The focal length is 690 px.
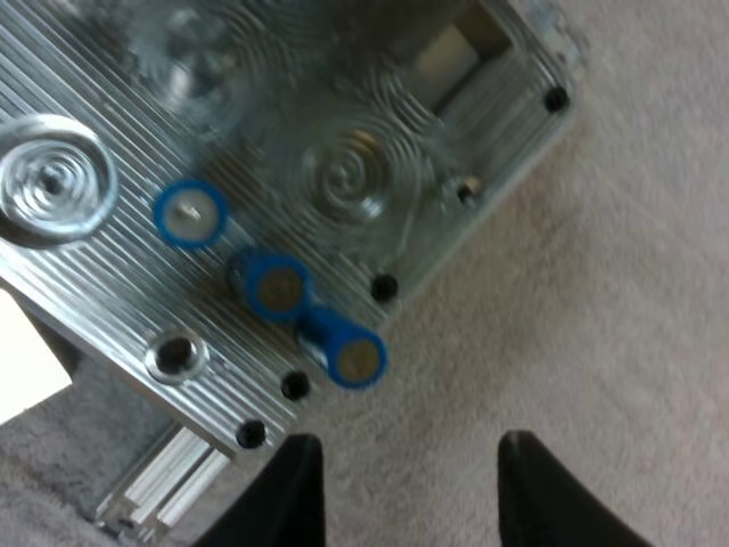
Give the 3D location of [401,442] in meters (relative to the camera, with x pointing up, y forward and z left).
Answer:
(-0.072, 0.316, -0.013)

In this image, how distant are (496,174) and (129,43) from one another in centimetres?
12.9

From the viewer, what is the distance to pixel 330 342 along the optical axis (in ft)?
0.639

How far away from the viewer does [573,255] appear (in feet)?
1.088

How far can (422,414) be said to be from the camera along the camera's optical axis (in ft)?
1.042

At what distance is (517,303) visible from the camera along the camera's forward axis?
0.326 meters

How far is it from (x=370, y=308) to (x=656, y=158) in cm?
18.3

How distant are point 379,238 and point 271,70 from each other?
0.215 feet

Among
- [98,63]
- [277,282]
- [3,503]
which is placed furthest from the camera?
[3,503]

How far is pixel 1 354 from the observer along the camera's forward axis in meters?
0.235

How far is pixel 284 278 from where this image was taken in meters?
0.185

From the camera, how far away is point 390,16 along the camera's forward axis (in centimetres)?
23.1

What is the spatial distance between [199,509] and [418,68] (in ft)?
0.646

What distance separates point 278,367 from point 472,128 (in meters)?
0.108

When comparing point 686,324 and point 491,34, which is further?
point 686,324

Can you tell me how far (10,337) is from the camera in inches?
9.24

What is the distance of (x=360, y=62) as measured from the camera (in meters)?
0.230

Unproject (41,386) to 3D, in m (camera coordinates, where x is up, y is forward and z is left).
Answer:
(-0.035, 0.240, 0.114)

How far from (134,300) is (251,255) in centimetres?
3.8

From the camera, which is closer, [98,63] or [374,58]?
[98,63]

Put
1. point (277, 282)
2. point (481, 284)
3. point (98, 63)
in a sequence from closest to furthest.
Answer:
1. point (277, 282)
2. point (98, 63)
3. point (481, 284)

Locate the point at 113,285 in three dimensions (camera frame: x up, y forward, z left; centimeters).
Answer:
(0.0, 21.5, 8.0)

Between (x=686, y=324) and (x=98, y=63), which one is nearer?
(x=98, y=63)
